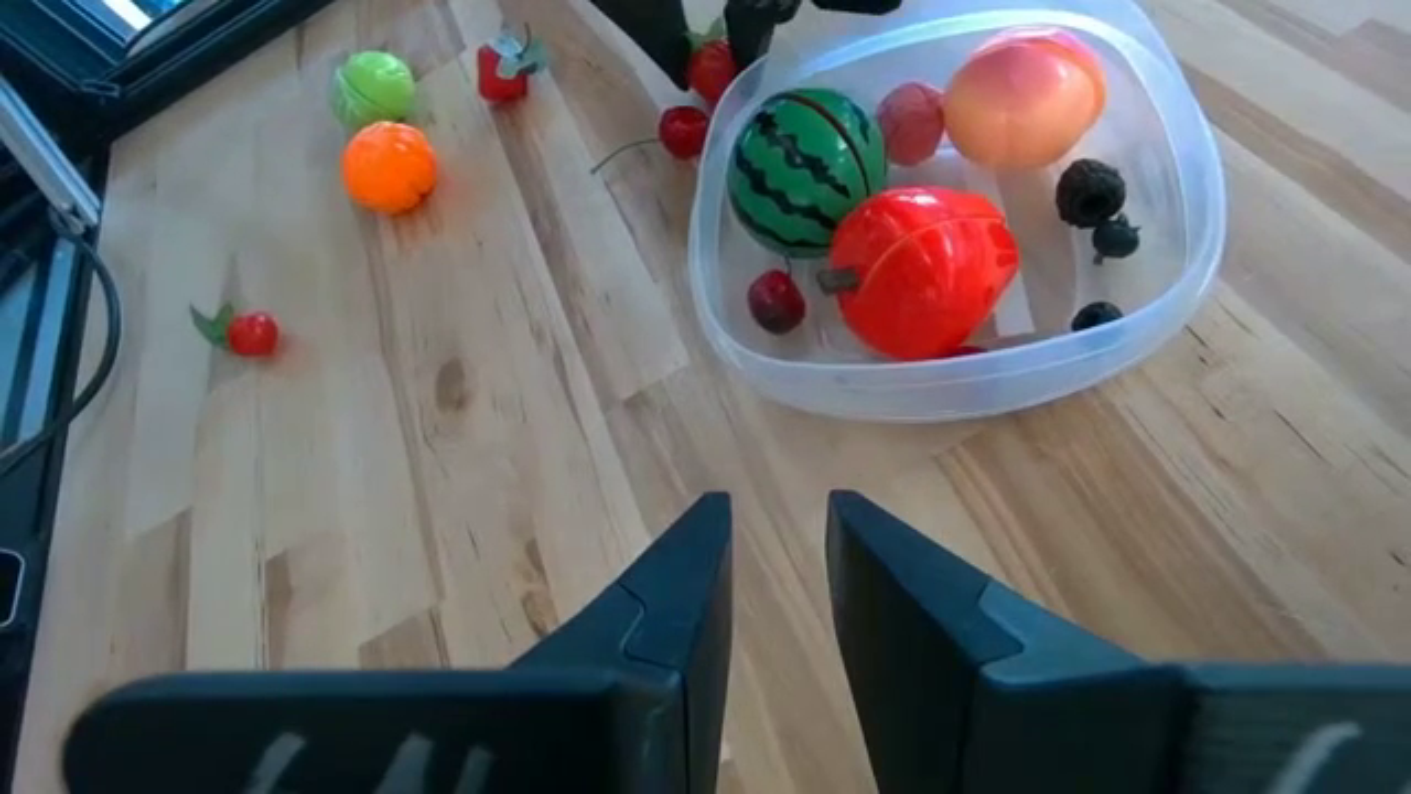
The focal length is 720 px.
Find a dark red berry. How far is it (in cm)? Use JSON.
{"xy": [772, 303], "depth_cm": 28.6}
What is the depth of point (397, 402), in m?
0.355
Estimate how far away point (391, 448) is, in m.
0.342
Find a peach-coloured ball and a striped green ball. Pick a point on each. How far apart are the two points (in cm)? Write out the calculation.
Peach-coloured ball: at (1026, 100), depth ≈ 25.5 cm
Striped green ball: at (810, 168), depth ≈ 27.0 cm
Gap in the image plane ≈ 7.9 cm
Depth gap = 27.0 − 25.5 = 1.5 cm
Distance = √(gap in the image plane² + depth gap²) = √(7.9² + 1.5²) = 8.0 cm
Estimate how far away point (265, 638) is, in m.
0.315
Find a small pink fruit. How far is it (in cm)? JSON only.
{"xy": [909, 120], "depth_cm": 30.0}
